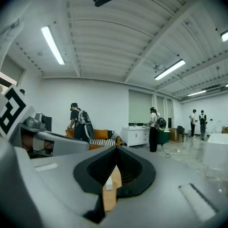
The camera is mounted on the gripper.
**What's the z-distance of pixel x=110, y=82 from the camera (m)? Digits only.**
2.749

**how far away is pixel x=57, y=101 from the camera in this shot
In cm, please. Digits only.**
220.9

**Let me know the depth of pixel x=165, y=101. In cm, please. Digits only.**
340.1

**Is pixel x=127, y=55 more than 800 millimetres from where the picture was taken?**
Yes.

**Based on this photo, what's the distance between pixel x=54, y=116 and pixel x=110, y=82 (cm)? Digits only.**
269.7

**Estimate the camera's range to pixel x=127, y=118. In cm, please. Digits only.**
277.6

